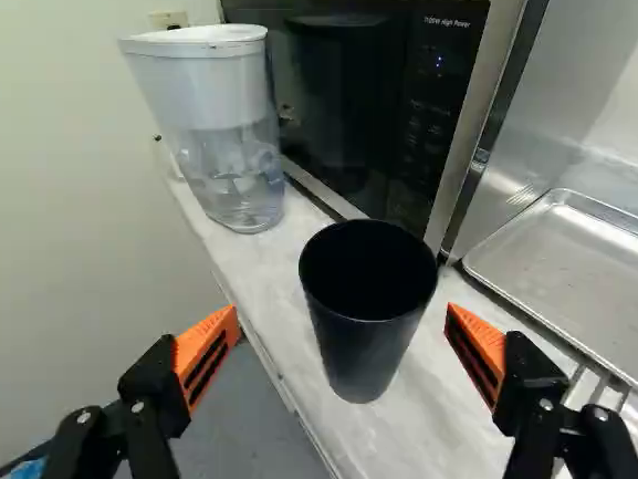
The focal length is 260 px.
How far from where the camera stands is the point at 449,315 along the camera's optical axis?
6.65 inches

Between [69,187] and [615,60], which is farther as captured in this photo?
[69,187]

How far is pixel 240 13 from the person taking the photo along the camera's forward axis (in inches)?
16.56

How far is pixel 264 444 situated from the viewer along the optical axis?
0.95 m

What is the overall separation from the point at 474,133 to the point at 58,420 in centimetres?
148.4

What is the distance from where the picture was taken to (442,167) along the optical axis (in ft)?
0.77

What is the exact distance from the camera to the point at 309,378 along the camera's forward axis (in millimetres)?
277

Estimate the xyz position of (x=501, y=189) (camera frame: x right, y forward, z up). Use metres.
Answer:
(0.209, 0.289, 0.057)

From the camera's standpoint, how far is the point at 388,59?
237mm

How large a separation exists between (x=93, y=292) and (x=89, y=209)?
0.854ft

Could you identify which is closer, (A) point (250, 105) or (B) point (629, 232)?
(A) point (250, 105)

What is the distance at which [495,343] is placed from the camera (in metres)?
0.12

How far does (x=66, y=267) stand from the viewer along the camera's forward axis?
2.247 feet

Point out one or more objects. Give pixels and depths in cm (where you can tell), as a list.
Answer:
- black cup [364,334]: 14.6 cm
- microwave [418,107]: 23.1 cm
- water pitcher [225,141]
- shallow metal tray [595,280]: 33.5 cm

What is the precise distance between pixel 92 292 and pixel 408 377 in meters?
0.86

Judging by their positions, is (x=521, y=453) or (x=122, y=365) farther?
(x=122, y=365)

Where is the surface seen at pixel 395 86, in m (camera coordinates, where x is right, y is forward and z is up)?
(0.070, 0.243, 0.139)

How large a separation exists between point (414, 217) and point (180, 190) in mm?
514
